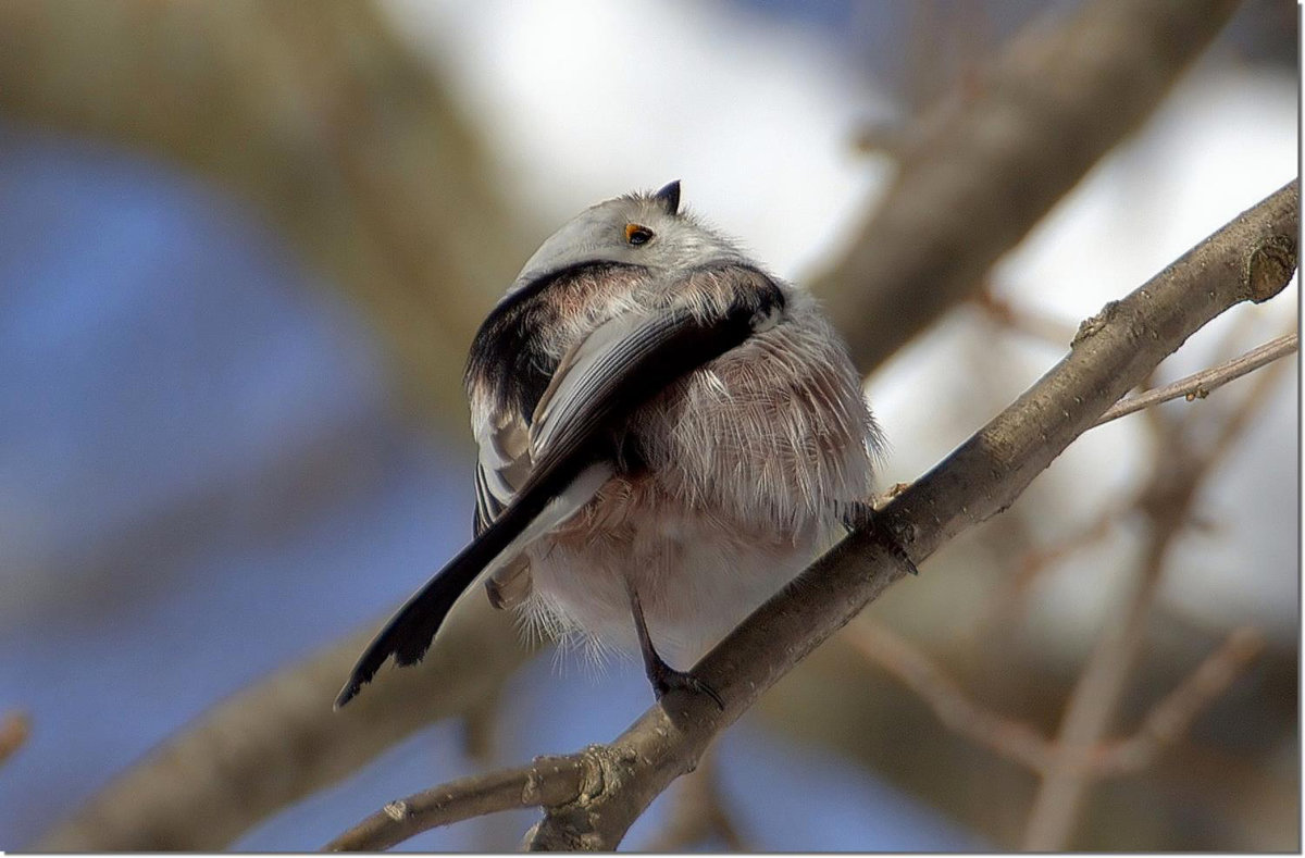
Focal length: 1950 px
I'm curious how wide the bird near (x=648, y=444) is. Answer in centimetres.
Answer:
About 5.9 centimeters, judging by the image.
The bird near (x=648, y=444) or the thin twig near (x=1129, y=623), farther from camera?
Answer:
Probably the thin twig.
